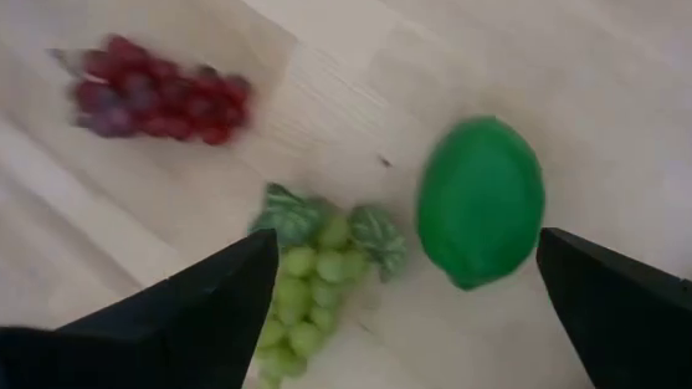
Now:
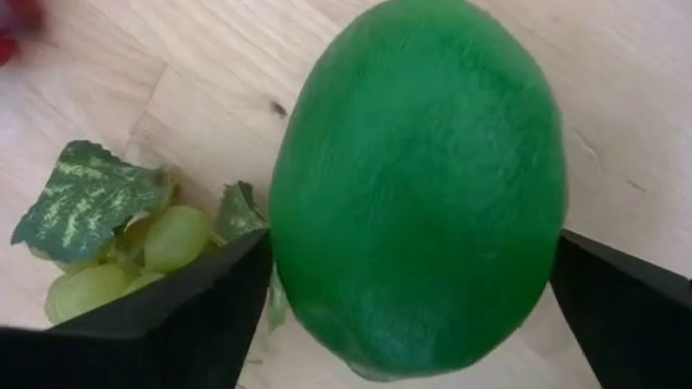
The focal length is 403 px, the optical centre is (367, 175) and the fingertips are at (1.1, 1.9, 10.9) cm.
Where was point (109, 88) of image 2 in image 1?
[283, 152]
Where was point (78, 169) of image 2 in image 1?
[281, 197]
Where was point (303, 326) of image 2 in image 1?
[432, 261]
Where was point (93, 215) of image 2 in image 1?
[301, 220]
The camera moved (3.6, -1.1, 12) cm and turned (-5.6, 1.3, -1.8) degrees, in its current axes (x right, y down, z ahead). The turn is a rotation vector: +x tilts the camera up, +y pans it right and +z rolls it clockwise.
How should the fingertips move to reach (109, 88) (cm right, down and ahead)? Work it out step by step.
Match in image 1: (283, 152)
Lens distortion: small
Without the rotation = (283, 152) rotated by (5.6, -1.3, 1.8) degrees = (274, 109)
Shift in x = 274 - 109 = 165 px
Pixels from centre = 274 - 367 = -93 px
Depth = (focal length · move right - pixels from centre · move ahead) / shift = (403 · 3.6 - (-93) · 12) / 165 = (1450.8 - (-1116)) / 165 = 2566.8 / 165 = 15.6 cm
Right of the camera = (x - centre x) · depth / focal length = (109 - 367) · 15.6 / 403 = -10.0 cm
Down from the camera = (y - centre y) · depth / focal length = (88 - 175) · 15.6 / 403 = -3.4 cm
From the fingertips = (right, down, depth) - fingertips = (-10.0, -3.4, 15.6) - (1.1, 1.9, 10.9) = (-11.1, -5.3, 4.7) cm
Between the fingers? no
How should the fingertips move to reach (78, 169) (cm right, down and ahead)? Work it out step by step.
Match in image 1: (281, 197)
Lens distortion: small
Without the rotation = (281, 197) rotated by (5.6, -1.3, 1.8) degrees = (271, 155)
Shift in x = 271 - 78 = 193 px
Pixels from centre = 271 - 367 = -96 px
Depth = (focal length · move right - pixels from centre · move ahead) / shift = (403 · 3.6 - (-96) · 12) / 193 = (1450.8 - (-1152)) / 193 = 2602.8 / 193 = 13.5 cm
Right of the camera = (x - centre x) · depth / focal length = (78 - 367) · 13.5 / 403 = -9.7 cm
Down from the camera = (y - centre y) · depth / focal length = (169 - 175) · 13.5 / 403 = -0.2 cm
From the fingertips = (right, down, depth) - fingertips = (-9.7, -0.2, 13.5) - (1.1, 1.9, 10.9) = (-10.8, -2.1, 2.6) cm
Between the fingers? no
